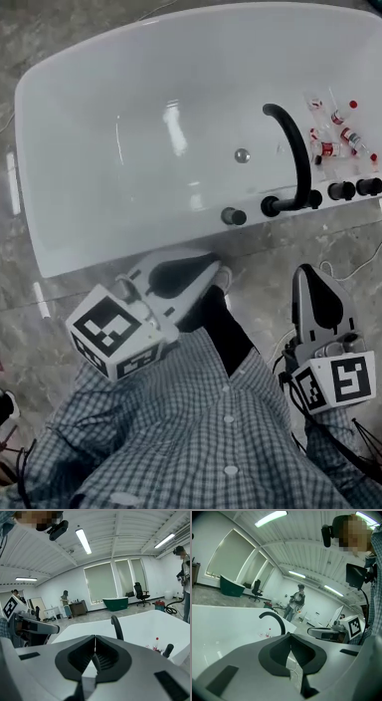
Depth check: is the spout seen at (117, 626) in front of point (118, 557) from the camera's point of view? Answer yes or no. Yes.
Point (66, 569) and point (42, 565): which of them is farther from the lens? Point (66, 569).
How far is it from point (56, 597) over to the green tub seen at (115, 602)? About 3.67 m.
Give me the depth of point (46, 597). About 3.80 m.
Give the depth of the green tub seen at (115, 602) relative to the camera. About 2.74 m.
Identify the one closer to the camera: point (125, 551) or point (54, 636). Point (54, 636).
What's the camera's distance to point (56, 597)? About 3.72 m.
